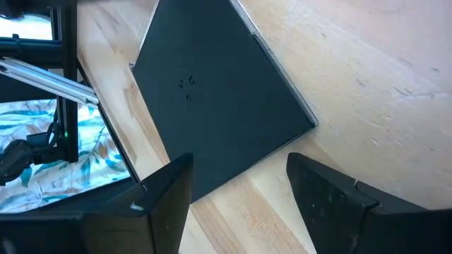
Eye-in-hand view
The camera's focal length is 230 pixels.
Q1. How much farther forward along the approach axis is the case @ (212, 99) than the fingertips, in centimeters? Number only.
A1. 4

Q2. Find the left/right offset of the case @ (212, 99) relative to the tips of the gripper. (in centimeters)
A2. left 2

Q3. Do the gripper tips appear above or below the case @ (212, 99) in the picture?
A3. below

